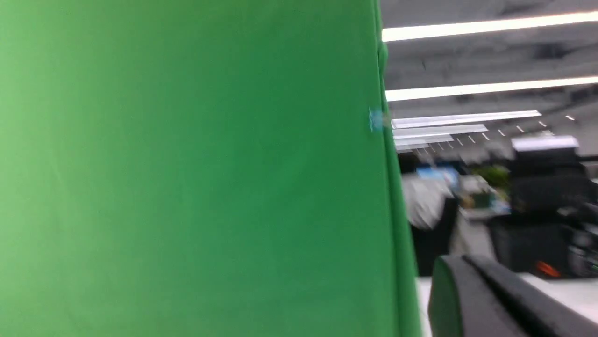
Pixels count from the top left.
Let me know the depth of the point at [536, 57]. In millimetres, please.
1931 millimetres.
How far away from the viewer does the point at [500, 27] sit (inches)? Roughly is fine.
68 inches.
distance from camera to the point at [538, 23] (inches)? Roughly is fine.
66 inches.
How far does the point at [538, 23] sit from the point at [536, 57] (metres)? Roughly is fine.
0.28 metres.
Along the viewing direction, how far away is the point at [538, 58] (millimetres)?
1927 millimetres.
